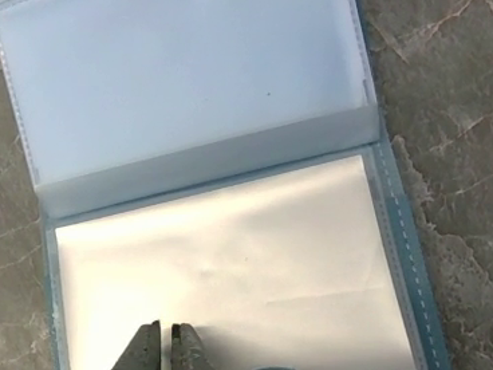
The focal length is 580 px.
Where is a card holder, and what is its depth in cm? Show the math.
Position in the image: (215, 173)
Endpoints: (44, 220), (390, 153)
Span in the image = √((390 - 44)² + (220 - 153)²) = 352 px
True span ≈ 9.9 cm
Depth = focal length · true span / span in the image = 580 · 9.9 / 352 = 16.3 cm
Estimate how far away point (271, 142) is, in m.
0.153
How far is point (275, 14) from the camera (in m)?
0.148
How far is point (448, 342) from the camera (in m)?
0.165
